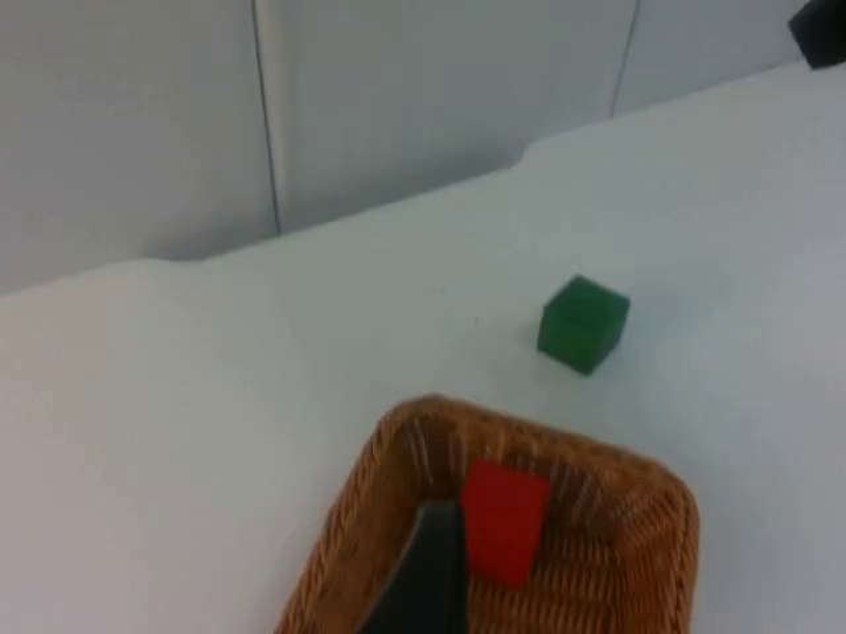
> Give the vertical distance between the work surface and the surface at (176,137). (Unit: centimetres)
11
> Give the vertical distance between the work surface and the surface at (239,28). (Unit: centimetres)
18
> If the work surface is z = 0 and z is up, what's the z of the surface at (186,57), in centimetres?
17
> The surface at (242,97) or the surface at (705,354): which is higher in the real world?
surface at (242,97)
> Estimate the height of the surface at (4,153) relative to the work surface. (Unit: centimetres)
12
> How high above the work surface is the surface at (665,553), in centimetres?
5
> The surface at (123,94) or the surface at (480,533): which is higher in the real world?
surface at (123,94)
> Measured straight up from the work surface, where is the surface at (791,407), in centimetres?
0
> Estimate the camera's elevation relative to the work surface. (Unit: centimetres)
45
